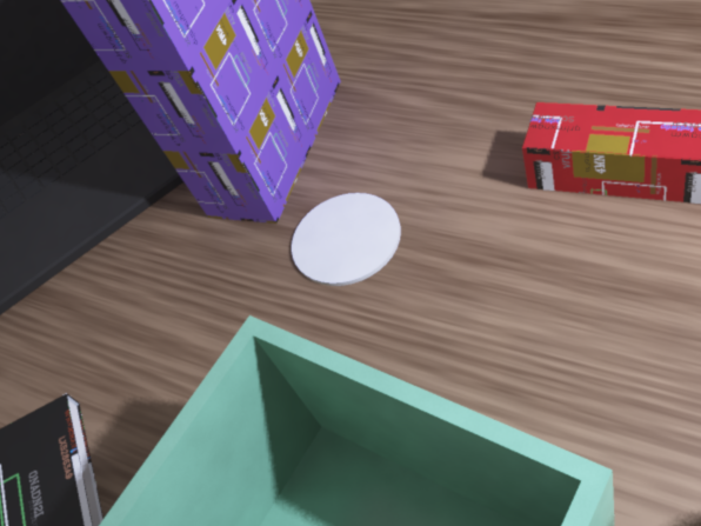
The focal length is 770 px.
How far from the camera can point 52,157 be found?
0.733 m

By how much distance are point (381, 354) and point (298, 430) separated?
81mm

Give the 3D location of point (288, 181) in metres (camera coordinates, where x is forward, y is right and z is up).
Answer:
(0.629, -0.050, 0.066)

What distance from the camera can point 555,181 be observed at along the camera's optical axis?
550 mm

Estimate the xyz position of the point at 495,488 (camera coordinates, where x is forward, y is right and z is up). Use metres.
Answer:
(0.396, 0.075, -0.117)

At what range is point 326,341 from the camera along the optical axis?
1.770 ft

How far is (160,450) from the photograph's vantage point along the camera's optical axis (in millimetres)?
383

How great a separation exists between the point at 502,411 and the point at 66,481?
28.7 centimetres

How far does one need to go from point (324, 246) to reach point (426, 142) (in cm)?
12.4

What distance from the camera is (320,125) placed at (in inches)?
26.43

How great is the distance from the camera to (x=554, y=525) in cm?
39.2

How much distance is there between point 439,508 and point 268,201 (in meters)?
0.272

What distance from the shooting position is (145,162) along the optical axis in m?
0.691

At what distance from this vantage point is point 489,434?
1.112 ft
